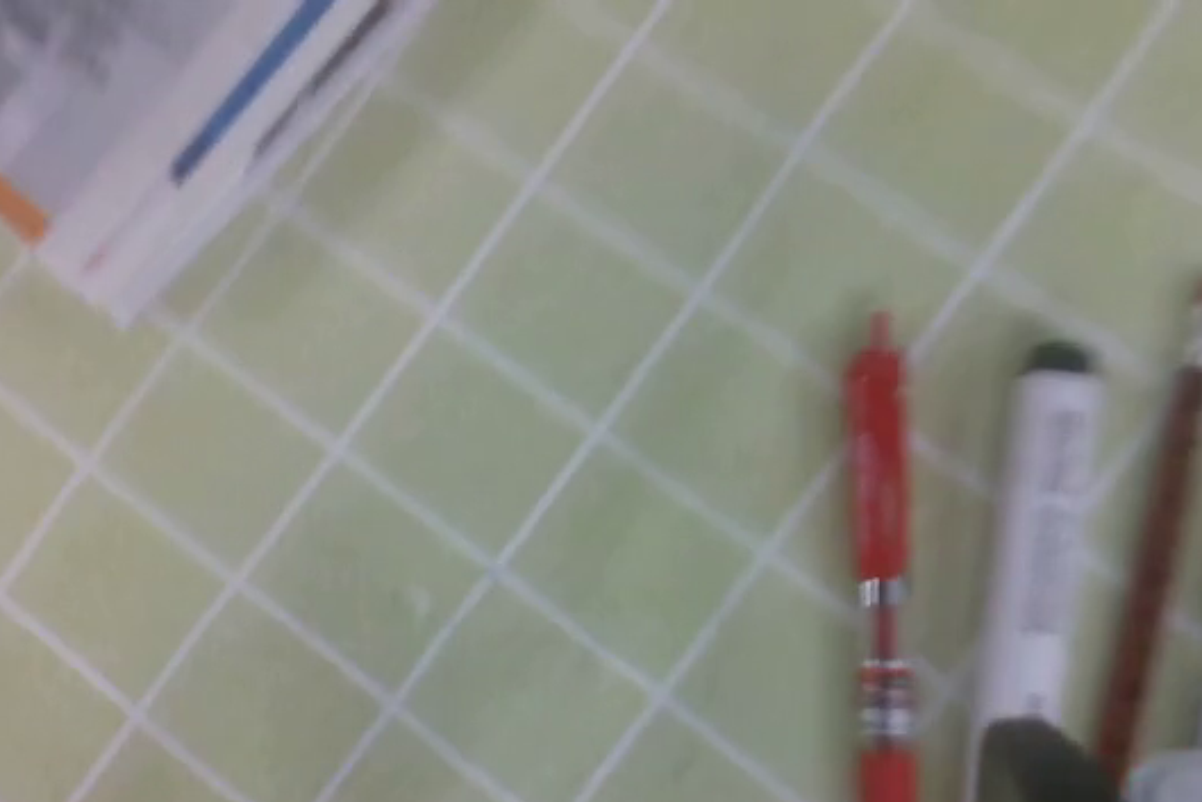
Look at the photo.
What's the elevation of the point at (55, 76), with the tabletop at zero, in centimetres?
Its height is 2.9cm.

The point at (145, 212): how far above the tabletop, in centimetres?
It's 1.6cm up.

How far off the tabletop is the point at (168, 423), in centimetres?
Its height is 0.0cm.

